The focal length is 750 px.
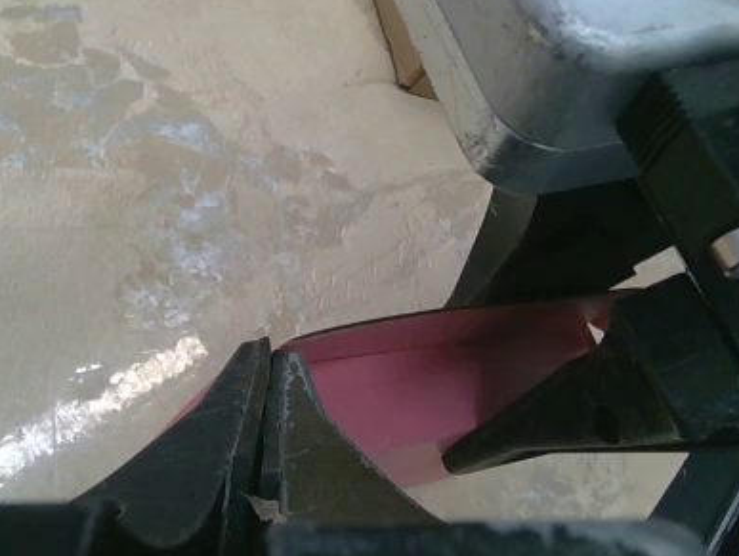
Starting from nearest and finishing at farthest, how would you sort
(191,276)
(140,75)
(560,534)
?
(560,534) < (191,276) < (140,75)

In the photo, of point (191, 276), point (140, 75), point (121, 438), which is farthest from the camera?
point (140, 75)

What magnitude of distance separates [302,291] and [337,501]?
0.700 ft

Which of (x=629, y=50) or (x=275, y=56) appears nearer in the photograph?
(x=629, y=50)

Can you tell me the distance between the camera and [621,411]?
0.146m

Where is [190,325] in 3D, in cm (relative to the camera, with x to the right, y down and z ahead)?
(-6.3, 1.7, 25.8)

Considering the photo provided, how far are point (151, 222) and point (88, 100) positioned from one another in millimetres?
57

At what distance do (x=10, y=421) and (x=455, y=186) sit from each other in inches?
9.02

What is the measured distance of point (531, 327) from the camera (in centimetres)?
20.7

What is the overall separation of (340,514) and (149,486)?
0.022m

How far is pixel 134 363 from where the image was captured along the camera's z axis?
24.2 centimetres

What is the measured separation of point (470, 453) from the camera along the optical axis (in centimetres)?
20.1

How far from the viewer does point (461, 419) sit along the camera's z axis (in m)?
0.193

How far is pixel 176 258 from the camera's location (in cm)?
26.7

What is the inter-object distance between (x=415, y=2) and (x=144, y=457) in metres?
0.064

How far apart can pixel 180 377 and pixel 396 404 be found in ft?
0.313

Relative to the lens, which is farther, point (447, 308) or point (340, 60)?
point (340, 60)

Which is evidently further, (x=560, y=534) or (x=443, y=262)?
(x=443, y=262)

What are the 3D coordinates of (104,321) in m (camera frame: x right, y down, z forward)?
(-0.088, 0.015, 0.242)

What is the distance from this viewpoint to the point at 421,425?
18.6 cm

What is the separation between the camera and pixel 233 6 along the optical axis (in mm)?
343

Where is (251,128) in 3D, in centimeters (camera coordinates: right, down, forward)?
(-5.1, -6.4, 31.4)

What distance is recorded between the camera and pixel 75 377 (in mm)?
229
